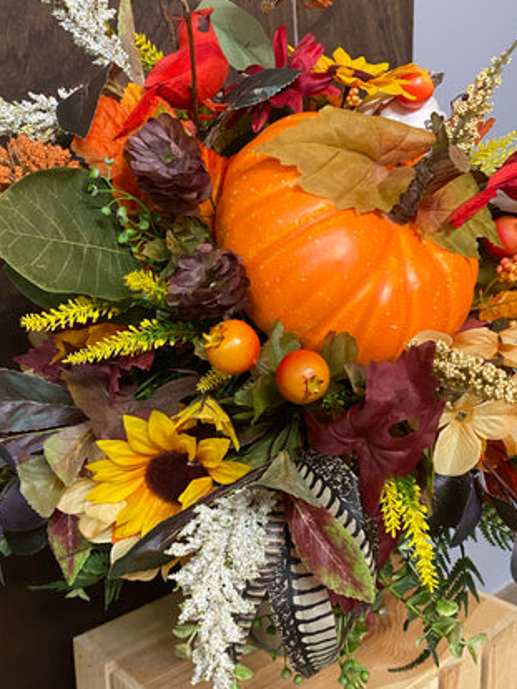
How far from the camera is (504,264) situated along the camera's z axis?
0.67m

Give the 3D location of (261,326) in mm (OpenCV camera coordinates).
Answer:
(3, -15, 632)

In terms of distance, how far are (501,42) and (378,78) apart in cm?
103

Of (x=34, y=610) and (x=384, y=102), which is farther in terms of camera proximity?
(x=34, y=610)

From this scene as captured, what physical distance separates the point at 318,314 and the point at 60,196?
0.23 meters

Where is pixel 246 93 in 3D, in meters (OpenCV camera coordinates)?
(-0.01, -0.20, 0.64)

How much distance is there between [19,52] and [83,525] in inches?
21.3

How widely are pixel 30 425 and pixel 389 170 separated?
1.20ft

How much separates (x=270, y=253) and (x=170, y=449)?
6.9 inches

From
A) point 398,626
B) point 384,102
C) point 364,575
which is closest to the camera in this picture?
point 364,575

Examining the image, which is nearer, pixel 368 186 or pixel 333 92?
pixel 368 186

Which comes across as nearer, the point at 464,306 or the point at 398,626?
the point at 464,306

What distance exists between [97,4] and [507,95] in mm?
1172

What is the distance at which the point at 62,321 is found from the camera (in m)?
0.62

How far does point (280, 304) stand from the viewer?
0.61 meters

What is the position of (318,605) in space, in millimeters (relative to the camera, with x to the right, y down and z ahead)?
(50, 216, 636)

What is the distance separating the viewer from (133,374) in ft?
2.32

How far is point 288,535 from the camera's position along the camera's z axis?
0.64m

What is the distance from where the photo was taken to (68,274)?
0.62 metres

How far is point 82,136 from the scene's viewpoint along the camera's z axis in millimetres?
645

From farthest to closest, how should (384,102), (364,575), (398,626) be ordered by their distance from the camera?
1. (398,626)
2. (384,102)
3. (364,575)

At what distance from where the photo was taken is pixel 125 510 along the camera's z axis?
623 mm

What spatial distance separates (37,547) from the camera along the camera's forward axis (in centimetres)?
74
